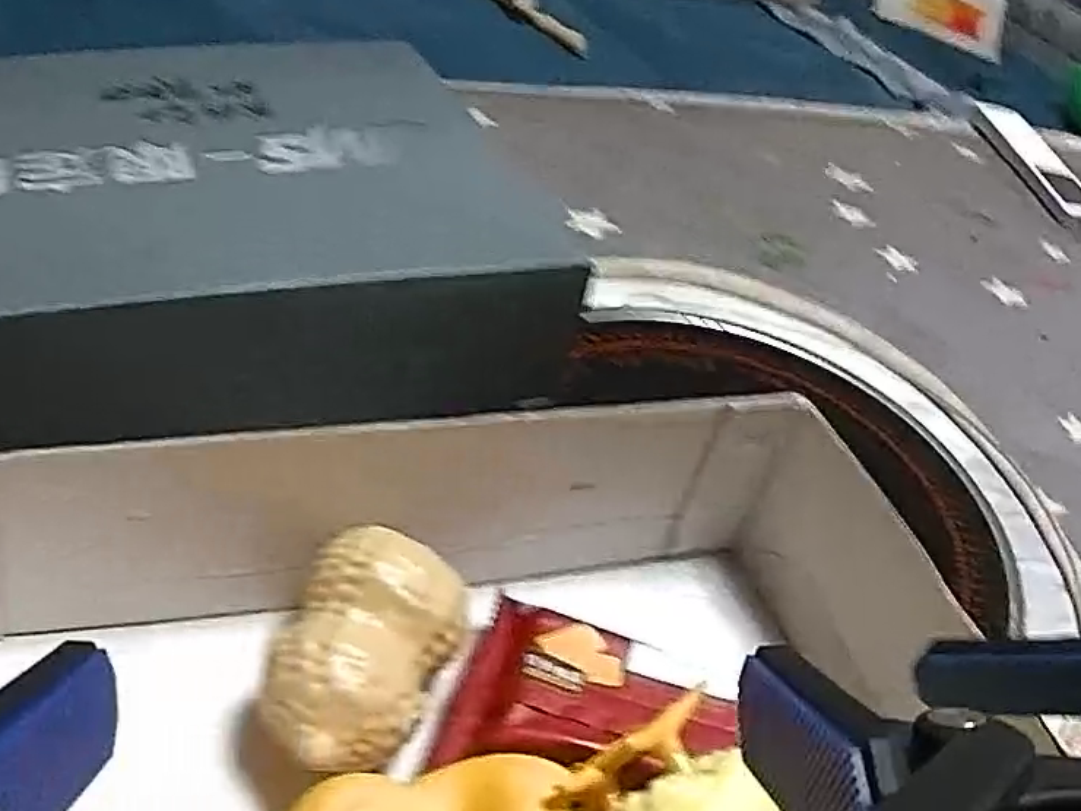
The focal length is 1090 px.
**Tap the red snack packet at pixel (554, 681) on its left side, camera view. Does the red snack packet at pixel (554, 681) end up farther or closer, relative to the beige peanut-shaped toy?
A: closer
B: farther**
B

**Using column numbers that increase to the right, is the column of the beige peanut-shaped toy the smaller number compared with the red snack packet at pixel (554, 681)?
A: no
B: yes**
B

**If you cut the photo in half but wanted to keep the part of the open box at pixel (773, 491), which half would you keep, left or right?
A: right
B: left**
A

